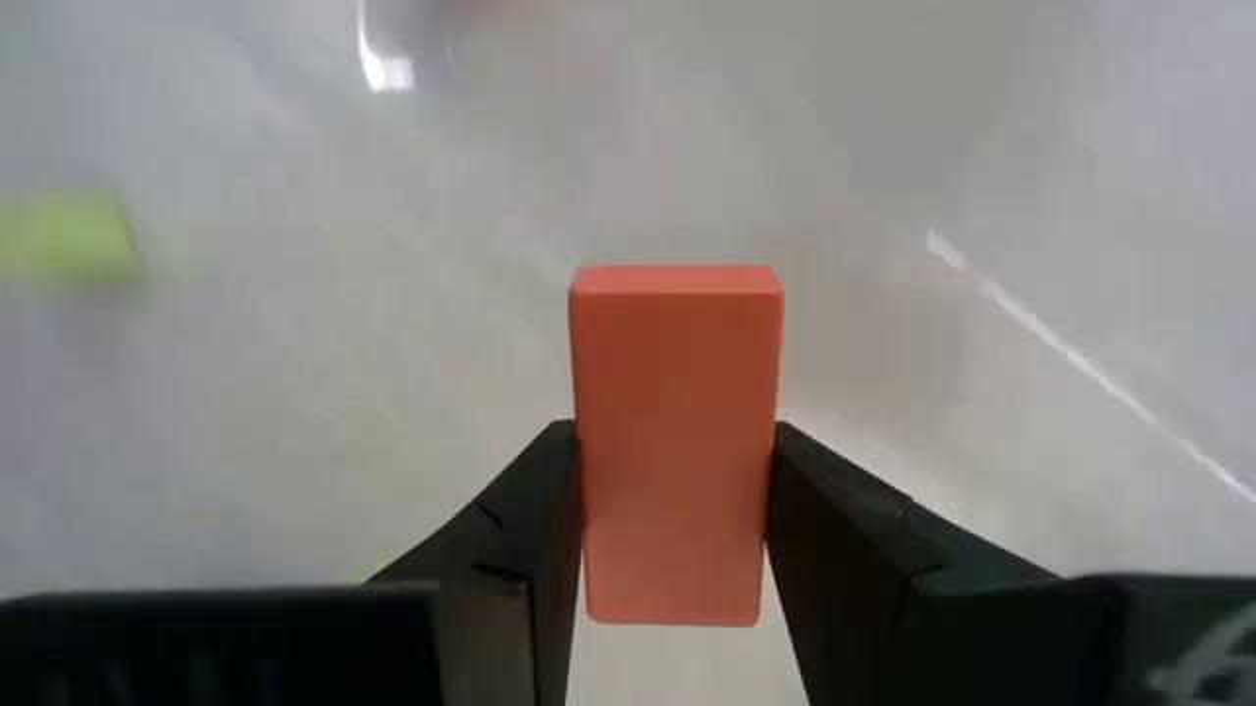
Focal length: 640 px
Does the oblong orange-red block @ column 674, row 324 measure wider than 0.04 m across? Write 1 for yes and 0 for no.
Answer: 0
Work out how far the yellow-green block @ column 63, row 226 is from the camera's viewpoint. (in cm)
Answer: ~24.5 cm
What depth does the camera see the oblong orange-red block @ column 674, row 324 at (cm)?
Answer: ~8.6 cm
